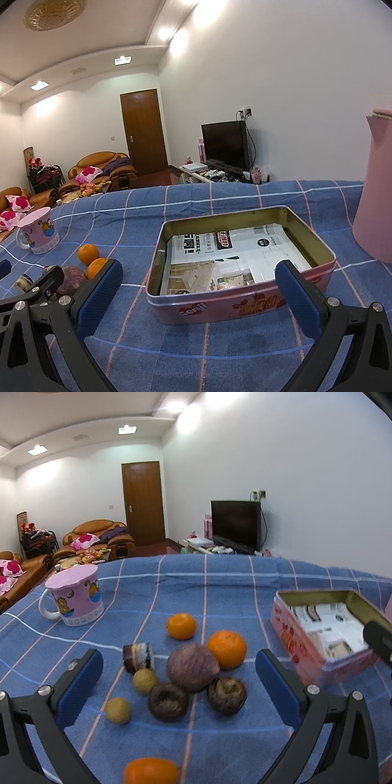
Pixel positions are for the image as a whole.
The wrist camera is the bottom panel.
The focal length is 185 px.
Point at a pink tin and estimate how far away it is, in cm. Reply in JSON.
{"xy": [298, 651], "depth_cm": 17.7}
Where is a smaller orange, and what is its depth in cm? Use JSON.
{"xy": [180, 625], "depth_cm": 23.8}
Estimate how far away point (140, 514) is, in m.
3.964
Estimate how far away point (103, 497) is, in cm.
345.7
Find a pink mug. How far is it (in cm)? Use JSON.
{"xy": [75, 600], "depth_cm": 26.6}
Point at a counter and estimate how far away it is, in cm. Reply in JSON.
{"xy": [243, 585], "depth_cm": 31.9}
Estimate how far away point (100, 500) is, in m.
3.454
